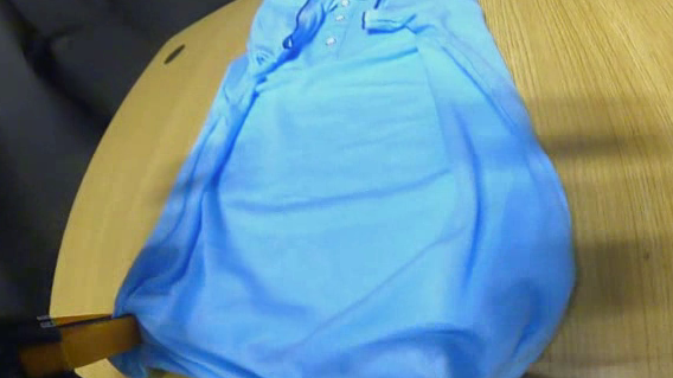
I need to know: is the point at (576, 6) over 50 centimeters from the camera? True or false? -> false
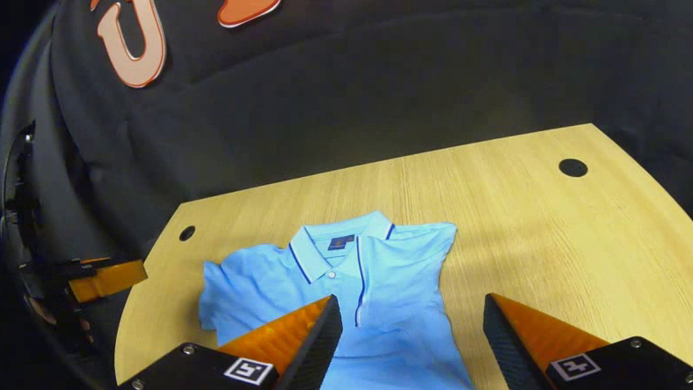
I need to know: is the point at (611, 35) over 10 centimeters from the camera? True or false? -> true
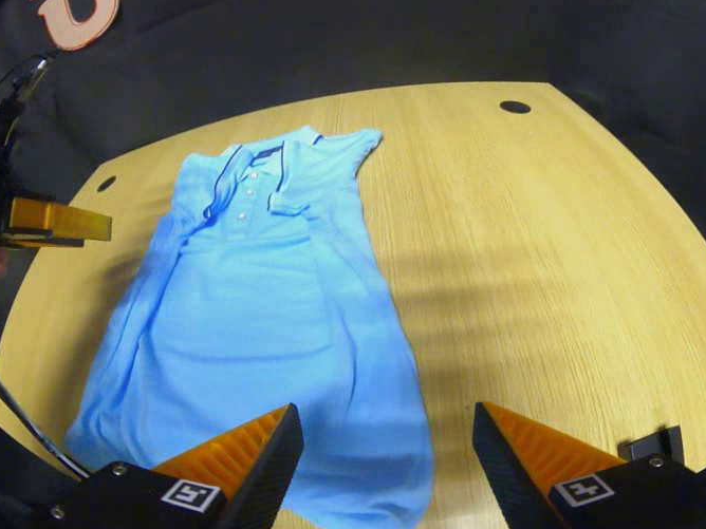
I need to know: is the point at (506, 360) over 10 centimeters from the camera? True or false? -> true
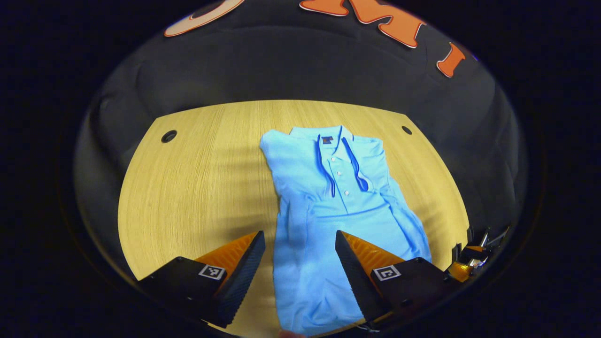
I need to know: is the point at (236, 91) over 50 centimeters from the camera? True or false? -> false
